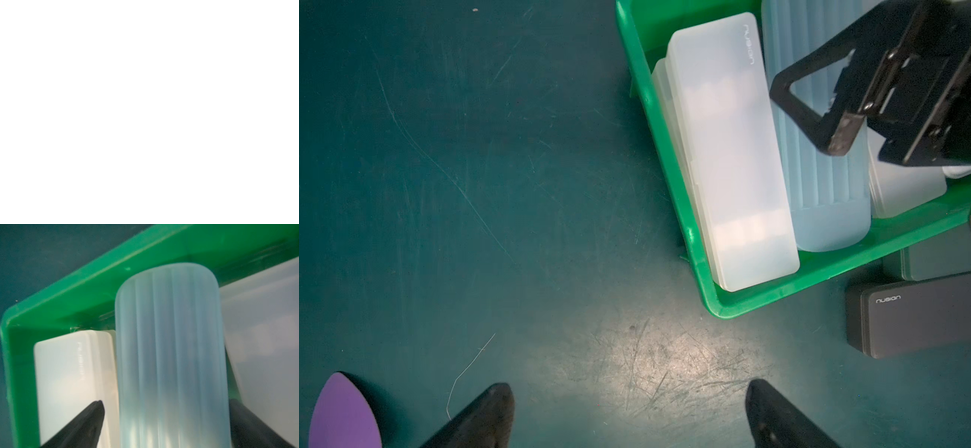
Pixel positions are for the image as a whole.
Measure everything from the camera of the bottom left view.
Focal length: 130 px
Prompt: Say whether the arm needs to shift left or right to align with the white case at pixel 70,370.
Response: left

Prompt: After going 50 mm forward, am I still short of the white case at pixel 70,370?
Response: No

